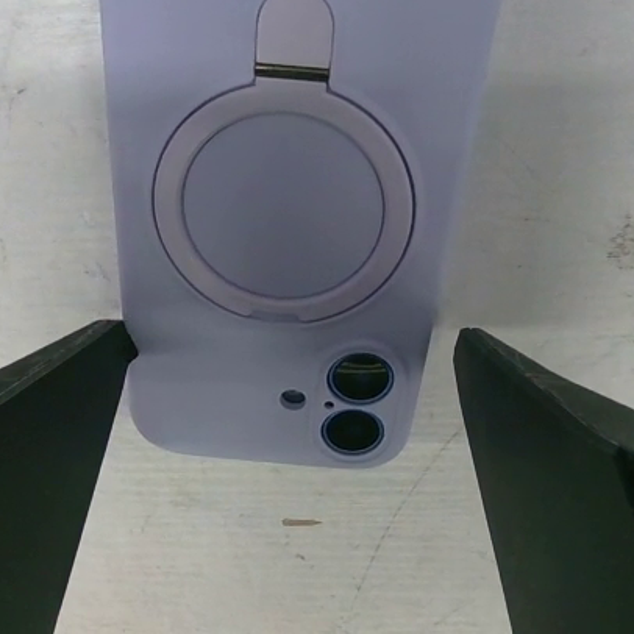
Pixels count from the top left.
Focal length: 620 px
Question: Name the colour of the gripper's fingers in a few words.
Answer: Black or very dark

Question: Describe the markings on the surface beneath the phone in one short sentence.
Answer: The pale surface has faint scratches, scuffs and small brownish marks.

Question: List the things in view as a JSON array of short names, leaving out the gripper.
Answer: ["phone in a case", "pale scuffed surface"]

Question: What is the current distance between the fingertips and the lavender silicone phone case at pixel (306, 58)? Roughly is fine.
Answer: roughly 6 centimetres

